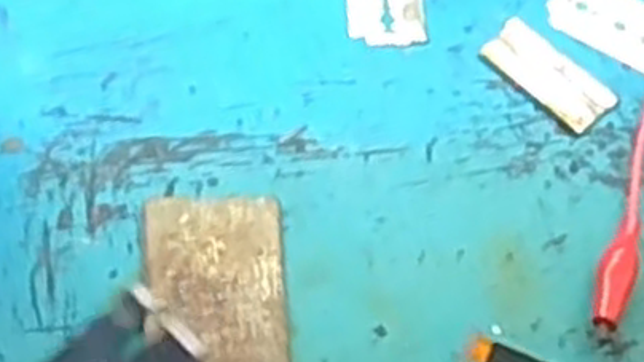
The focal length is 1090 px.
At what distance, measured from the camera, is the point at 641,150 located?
1.040 feet

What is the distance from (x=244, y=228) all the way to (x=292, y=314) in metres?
0.027

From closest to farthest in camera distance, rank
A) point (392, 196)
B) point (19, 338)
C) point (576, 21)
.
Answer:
point (19, 338), point (392, 196), point (576, 21)

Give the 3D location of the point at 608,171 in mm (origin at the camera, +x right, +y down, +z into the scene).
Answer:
(80, -3, 314)

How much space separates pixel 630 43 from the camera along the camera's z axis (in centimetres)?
33.4

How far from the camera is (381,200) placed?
30.3cm

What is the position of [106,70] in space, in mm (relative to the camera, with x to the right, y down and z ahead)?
(-62, -32, 310)

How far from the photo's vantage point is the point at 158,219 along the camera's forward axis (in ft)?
0.951

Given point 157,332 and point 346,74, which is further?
point 346,74

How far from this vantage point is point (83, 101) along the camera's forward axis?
0.304m

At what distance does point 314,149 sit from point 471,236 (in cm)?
4.9

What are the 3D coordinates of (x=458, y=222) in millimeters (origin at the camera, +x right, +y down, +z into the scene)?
(37, 11, 303)

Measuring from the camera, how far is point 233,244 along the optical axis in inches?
11.37

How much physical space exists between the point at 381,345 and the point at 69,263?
0.084 meters

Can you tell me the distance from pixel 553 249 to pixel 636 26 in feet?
0.265

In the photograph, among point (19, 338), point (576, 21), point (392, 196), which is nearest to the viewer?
point (19, 338)

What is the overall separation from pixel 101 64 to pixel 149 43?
1.6 cm

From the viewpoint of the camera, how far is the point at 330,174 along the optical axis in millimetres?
305

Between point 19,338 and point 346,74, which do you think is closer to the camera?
point 19,338

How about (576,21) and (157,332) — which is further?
(576,21)

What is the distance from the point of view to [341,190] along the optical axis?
30.3 cm

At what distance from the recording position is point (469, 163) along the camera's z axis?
1.023ft
